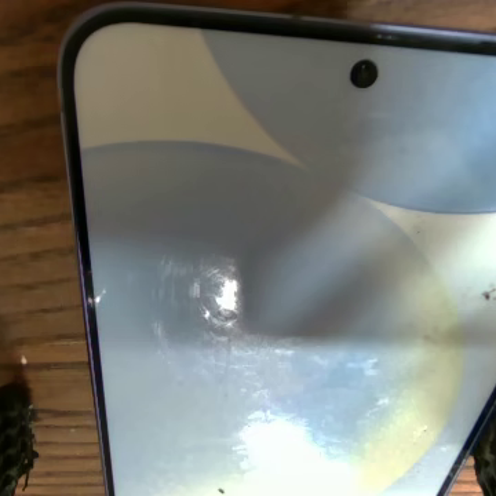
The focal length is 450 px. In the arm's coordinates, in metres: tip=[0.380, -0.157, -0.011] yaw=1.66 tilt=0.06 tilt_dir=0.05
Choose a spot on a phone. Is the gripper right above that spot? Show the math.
Phone: at (345, 178)
Where the gripper would land: (233, 407)
Error right in the picture ≈ 0.015 m
Error up in the picture ≈ 0.055 m
Picture right, in the arm's axes = (cos(yaw), sin(yaw)) = (cos(1.66), sin(1.66)) = (-0.089, 0.996)
Picture up, in the arm's axes = (-sin(yaw), cos(yaw)) = (-0.996, -0.089)
Move = error right × picture right + error up × picture up = 0.015 × (-0.089, 0.996) + 0.055 × (-0.996, -0.089) = (-0.056, 0.010) m
New position = tip + move = (0.380, -0.157) + (-0.056, 0.010) = (0.324, -0.147) m
Distance to move = √((-0.056)² + 0.010²) = 0.057 m
Lined up (within 0.02 m)? 0.057 ≥ 0.02, so no
